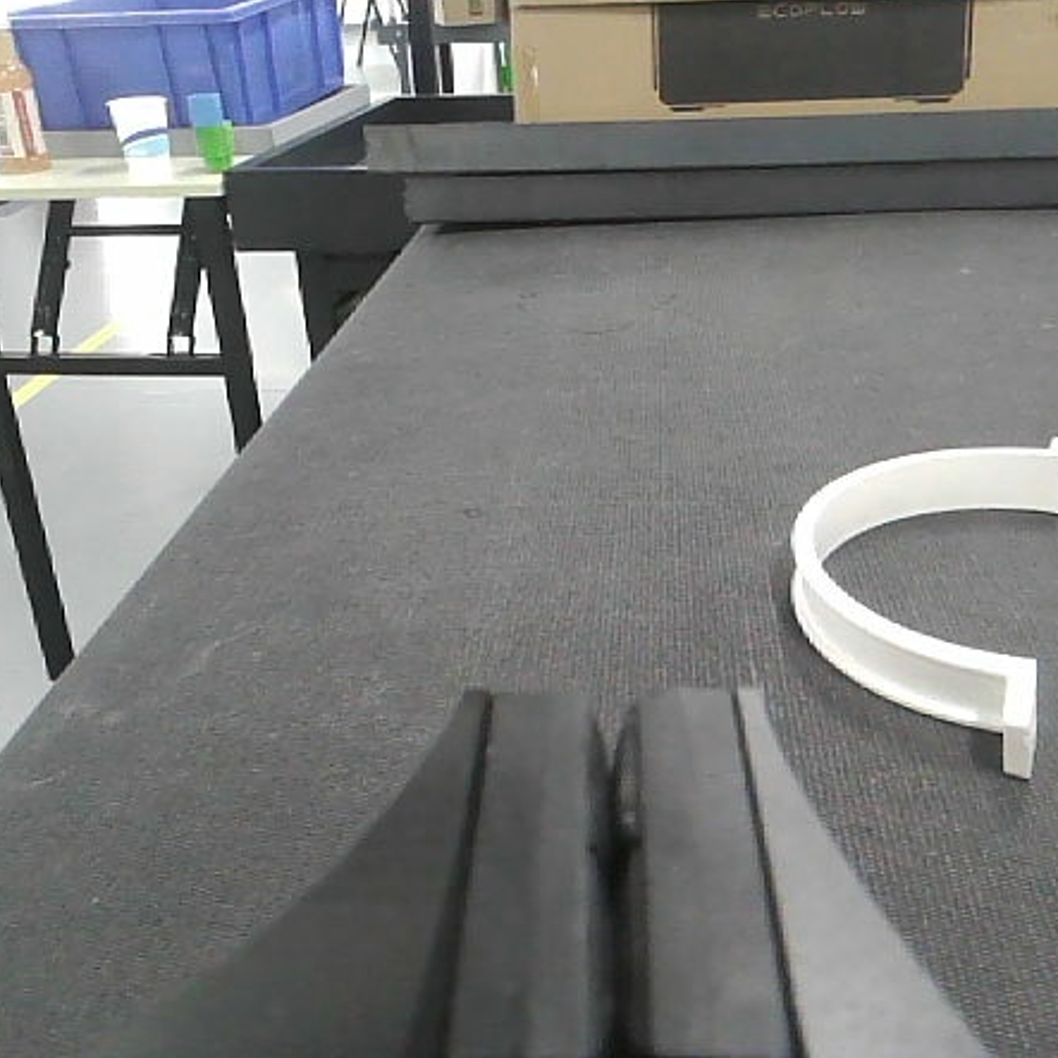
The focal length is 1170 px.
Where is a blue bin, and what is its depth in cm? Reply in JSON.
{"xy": [175, 44], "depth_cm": 163.4}
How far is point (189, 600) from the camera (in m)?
0.458
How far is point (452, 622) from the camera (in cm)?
42.7
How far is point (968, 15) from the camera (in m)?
0.932
